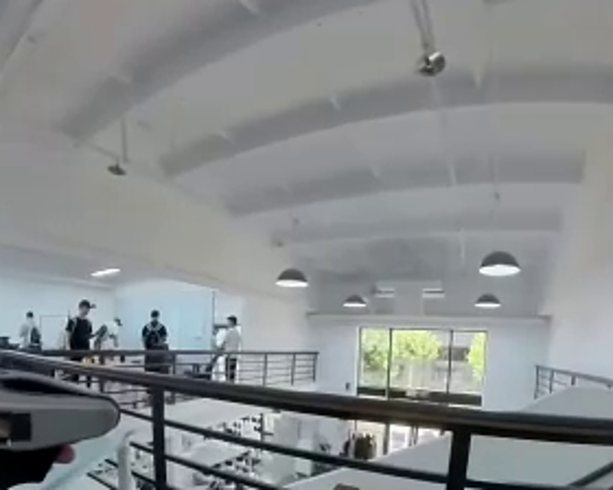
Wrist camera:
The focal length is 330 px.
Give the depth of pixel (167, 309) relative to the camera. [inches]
~230.8in.
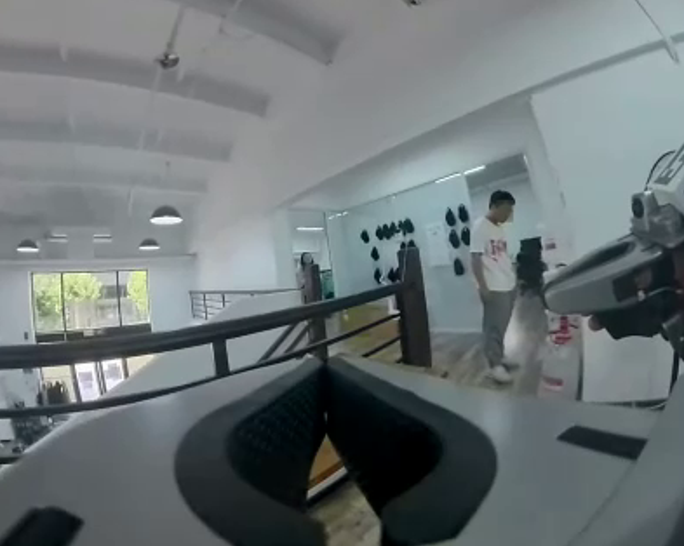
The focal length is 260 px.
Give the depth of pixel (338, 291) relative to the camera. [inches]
~200.2in.
